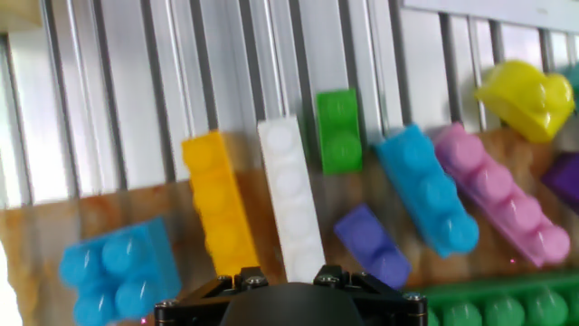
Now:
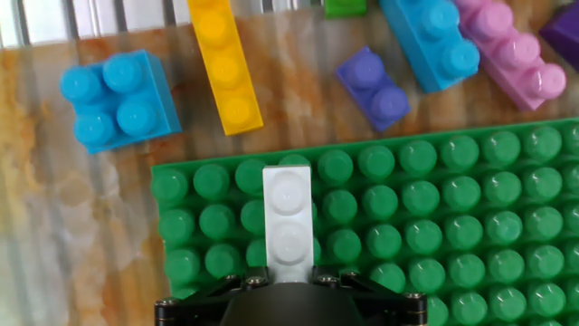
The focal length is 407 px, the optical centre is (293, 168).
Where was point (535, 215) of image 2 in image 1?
out of view
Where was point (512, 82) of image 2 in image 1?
[515, 240]
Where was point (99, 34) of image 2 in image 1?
[99, 192]
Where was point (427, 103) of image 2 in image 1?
[429, 255]
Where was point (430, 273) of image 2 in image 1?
out of view
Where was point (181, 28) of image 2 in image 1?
[181, 184]
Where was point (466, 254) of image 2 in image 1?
out of view
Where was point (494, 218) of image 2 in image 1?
out of view
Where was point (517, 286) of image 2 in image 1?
out of view
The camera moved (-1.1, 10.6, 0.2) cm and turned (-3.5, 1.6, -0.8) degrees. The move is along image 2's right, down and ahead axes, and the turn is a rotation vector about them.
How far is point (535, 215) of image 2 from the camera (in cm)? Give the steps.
Match in image 1: out of view, so can't triangulate
Depth by eye: about 31.9 cm
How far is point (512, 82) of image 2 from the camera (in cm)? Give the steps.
Match in image 1: (515, 240)
Lens distortion: small
Without the rotation = (515, 240) rotated by (3.5, -1.6, 0.8) degrees = (498, 217)
Parallax in y = 217 - 82 = 135 px
Pixels from centre = 217 - 168 = 49 px
Depth = (focal length * move down - pixels from centre * move ahead) / parallax = (407 * 10.6 - 49 * 0.2) / 135 = (4314.2 - 9.8) / 135 = 4304.4 / 135 = 31.9 cm
